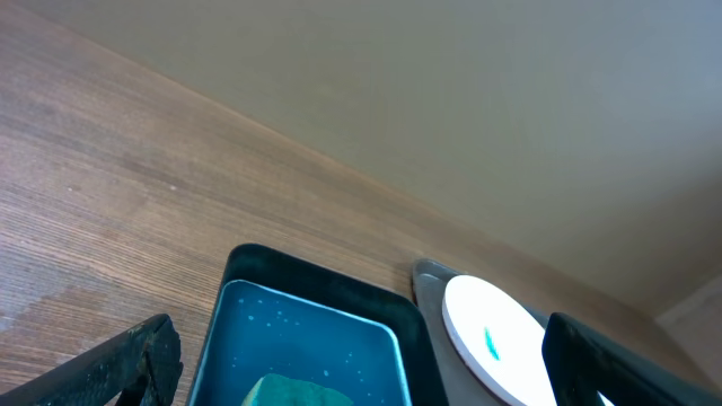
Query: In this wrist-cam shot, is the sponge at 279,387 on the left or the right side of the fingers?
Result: Pretty sure it's left.
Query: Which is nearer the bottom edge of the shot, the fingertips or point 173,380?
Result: Point 173,380 is nearer the bottom of the shot than the fingertips.
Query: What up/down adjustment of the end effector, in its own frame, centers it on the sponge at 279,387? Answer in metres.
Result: It's 0.128 m down in the gripper's frame.
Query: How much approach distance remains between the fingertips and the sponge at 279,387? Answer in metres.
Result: 0.081 m in the pointing direction.
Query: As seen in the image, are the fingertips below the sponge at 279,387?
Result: No.
